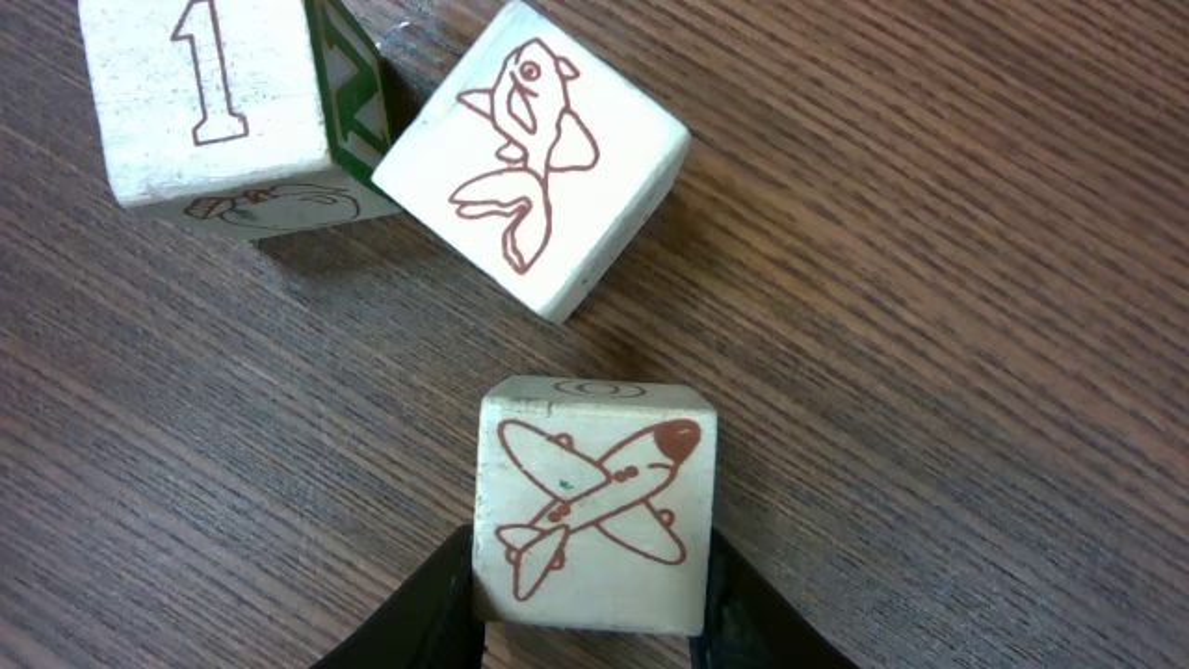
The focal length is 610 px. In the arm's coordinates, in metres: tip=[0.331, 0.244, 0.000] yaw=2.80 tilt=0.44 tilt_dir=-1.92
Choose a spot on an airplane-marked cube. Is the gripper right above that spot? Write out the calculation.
Airplane-marked cube: pixel (597, 446)
Spot straight below the gripper: (587, 553)
Offset right in the image: about 0.002 m
Offset up in the image: about 0.020 m
Image right, in the arm's axes = (cos(yaw), sin(yaw)) = (cos(2.80), sin(2.80)) = (-0.942, 0.335)
Image up, in the arm's axes = (-sin(yaw), cos(yaw)) = (-0.335, -0.942)
Move = offset right * image right + offset up * image up = 0.002 * (-0.942, 0.335) + 0.020 * (-0.335, -0.942) = (-0.009, -0.018) m
Goal = tip + move = (0.331, 0.244) + (-0.009, -0.018) = (0.322, 0.226) m
Distance to move = sqrt((-0.009)^2 + (-0.018)^2) = 0.02012 m
Lined up (within 0.02 m)? 0.02012 >= 0.02, so no
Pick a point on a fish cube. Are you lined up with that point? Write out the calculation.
Fish cube: pixel (530, 166)
Spot straight below the gripper: (587, 553)
Offset right in the image: about -0.007 m
Offset up in the image: about 0.055 m
Image right, in the arm's axes = (cos(yaw), sin(yaw)) = (cos(2.80), sin(2.80)) = (-0.942, 0.335)
Image up, in the arm's axes = (-sin(yaw), cos(yaw)) = (-0.335, -0.942)
Move = offset right * image right + offset up * image up = -0.007 * (-0.942, 0.335) + 0.055 * (-0.335, -0.942) = (-0.012, -0.054) m
Goal = tip + move = (0.331, 0.244) + (-0.012, -0.054) = (0.319, 0.190) m
Distance to move = sqrt((-0.012)^2 + (-0.054)^2) = 0.055 m
Lined up (within 0.02 m)? 0.055 >= 0.02, so no
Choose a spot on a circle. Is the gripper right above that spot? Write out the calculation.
Circle: pixel (608, 393)
Spot straight below the gripper: (587, 553)
Offset right in the image: about 0.004 m
Offset up in the image: about 0.026 m
Image right, in the arm's axes = (cos(yaw), sin(yaw)) = (cos(2.80), sin(2.80)) = (-0.942, 0.335)
Image up, in the arm's axes = (-sin(yaw), cos(yaw)) = (-0.335, -0.942)
Move = offset right * image right + offset up * image up = 0.004 * (-0.942, 0.335) + 0.026 * (-0.335, -0.942) = (-0.012, -0.023) m
Goal = tip + move = (0.331, 0.244) + (-0.012, -0.023) = (0.319, 0.221) m
Distance to move = sqrt((-0.012)^2 + (-0.023)^2) = 0.026 m
Lined up (within 0.02 m)? 0.026 >= 0.02, so no
